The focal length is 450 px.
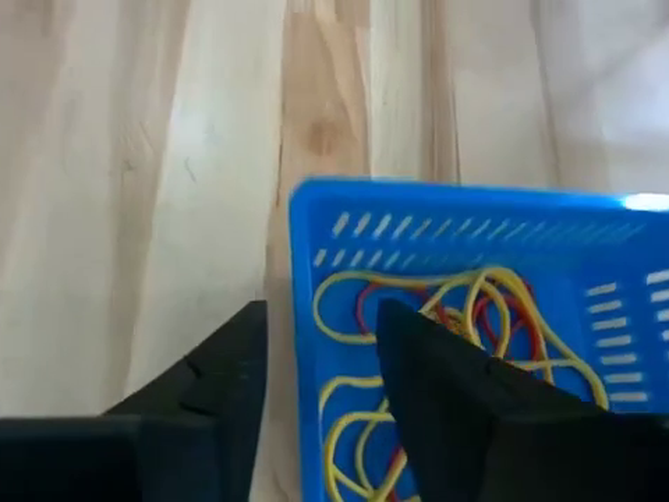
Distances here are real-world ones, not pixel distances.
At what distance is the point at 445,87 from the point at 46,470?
0.806ft

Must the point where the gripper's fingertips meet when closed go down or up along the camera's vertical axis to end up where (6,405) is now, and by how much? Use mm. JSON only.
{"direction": "down", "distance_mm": 33}

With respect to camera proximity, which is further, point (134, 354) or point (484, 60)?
point (484, 60)

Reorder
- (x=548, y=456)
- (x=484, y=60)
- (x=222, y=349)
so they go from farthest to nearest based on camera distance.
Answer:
(x=484, y=60), (x=222, y=349), (x=548, y=456)

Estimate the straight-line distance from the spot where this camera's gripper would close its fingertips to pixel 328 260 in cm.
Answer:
6.4

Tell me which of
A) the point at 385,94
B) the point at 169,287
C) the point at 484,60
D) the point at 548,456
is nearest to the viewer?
the point at 548,456

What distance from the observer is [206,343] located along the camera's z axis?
0.081 metres

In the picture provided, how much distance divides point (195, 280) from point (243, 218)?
0.033 m

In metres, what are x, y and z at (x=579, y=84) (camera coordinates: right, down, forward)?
(0.138, -0.095, 0.271)

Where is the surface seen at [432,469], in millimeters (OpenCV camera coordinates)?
(17, 37, 79)

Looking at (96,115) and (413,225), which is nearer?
(413,225)

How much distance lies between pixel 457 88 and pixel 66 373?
0.732ft

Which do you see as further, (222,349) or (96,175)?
(96,175)

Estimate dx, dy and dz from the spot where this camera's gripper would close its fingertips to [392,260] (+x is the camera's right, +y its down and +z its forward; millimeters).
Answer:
(22, -15, 68)

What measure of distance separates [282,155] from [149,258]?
0.073m

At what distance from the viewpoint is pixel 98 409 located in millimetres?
148

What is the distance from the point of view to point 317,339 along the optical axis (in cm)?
17.4

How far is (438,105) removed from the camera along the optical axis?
237mm

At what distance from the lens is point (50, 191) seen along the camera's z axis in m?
0.167

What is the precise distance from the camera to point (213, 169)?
0.188 metres

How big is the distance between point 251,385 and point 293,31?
198 millimetres

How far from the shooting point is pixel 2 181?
0.537 feet

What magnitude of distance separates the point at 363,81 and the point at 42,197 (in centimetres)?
15.5

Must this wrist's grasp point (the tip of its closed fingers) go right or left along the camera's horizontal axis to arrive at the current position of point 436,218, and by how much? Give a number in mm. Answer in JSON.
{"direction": "right", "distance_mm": 33}

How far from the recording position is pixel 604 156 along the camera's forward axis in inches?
10.15

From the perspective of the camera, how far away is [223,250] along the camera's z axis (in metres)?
0.178

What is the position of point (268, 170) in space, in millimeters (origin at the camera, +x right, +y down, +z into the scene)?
(-29, -35, 195)
